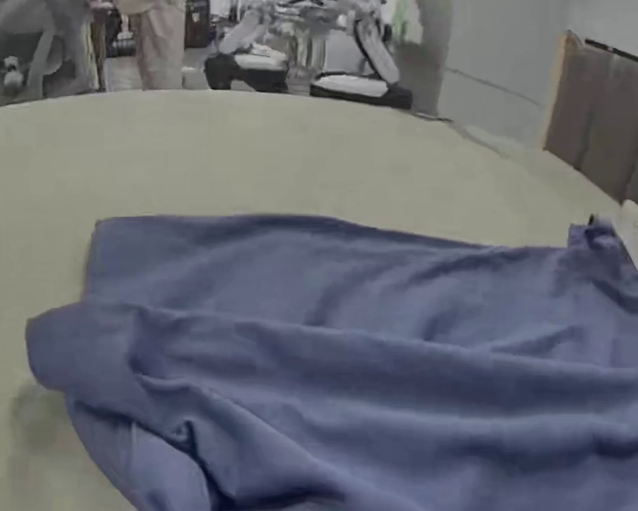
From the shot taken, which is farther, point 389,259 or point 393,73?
point 393,73

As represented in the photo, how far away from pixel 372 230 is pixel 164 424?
0.219 m

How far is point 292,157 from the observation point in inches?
18.23

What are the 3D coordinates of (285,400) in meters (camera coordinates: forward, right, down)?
(0.156, -0.012, 0.058)

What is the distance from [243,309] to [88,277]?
0.096 meters

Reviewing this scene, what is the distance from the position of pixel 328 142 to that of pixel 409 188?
15.1 cm

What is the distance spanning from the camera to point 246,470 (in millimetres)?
120

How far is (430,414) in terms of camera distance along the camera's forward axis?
0.551 ft

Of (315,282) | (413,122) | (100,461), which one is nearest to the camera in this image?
(100,461)

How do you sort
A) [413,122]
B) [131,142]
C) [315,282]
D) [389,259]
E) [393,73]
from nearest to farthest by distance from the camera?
1. [315,282]
2. [389,259]
3. [131,142]
4. [413,122]
5. [393,73]

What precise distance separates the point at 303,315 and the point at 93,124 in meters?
0.498

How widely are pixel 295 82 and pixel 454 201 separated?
11.081ft

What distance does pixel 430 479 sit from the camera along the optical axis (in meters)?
0.144

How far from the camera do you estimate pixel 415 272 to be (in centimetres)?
26.5

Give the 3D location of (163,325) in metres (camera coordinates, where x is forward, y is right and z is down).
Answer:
(0.164, -0.067, 0.030)

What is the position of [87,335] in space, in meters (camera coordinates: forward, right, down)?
(0.146, -0.096, 0.031)

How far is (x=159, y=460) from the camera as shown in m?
0.114

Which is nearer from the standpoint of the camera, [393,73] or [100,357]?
[100,357]

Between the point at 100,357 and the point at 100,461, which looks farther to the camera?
the point at 100,357

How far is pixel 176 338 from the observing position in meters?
0.162

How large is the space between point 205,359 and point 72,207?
0.214 metres

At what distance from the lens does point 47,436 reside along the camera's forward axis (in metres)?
0.120

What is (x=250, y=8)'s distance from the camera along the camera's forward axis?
313.9 centimetres
